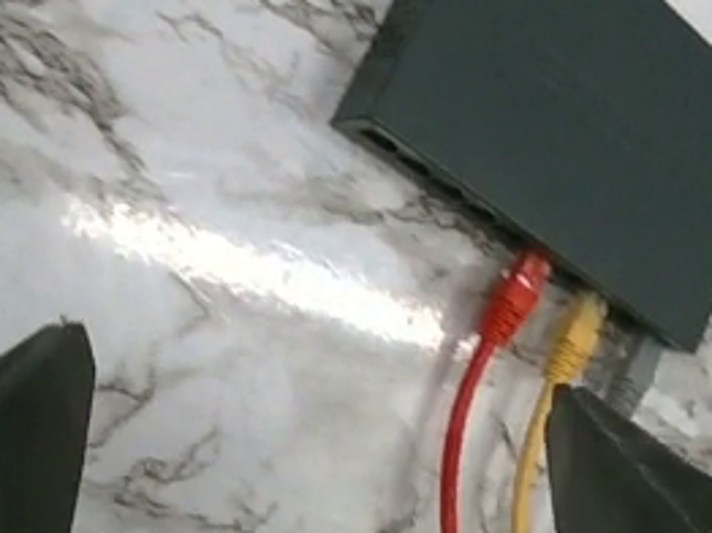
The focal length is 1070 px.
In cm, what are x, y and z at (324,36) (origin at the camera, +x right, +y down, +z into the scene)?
(-1.0, -7.1, 33.0)

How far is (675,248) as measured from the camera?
0.37 meters

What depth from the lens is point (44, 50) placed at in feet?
0.95

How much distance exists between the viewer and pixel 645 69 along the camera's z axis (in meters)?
0.36

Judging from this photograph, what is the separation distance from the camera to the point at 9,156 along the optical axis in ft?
0.93

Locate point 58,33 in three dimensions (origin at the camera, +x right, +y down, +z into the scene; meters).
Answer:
(-0.081, -0.063, 0.290)

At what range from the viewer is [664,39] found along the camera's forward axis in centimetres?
36.7

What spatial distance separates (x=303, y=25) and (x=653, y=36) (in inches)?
4.89

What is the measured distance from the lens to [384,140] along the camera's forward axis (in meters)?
0.32

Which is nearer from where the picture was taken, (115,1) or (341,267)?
(115,1)

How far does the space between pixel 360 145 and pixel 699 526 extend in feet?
0.84

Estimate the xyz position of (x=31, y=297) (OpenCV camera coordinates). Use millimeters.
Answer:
(-88, 9, 289)

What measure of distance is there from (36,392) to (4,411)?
10 millimetres

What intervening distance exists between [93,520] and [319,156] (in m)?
0.13

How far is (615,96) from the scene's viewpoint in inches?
14.05

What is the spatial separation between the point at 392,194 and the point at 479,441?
0.300 feet

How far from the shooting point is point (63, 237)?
29.3 cm

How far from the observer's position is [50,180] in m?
0.29

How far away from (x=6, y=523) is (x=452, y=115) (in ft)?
0.77
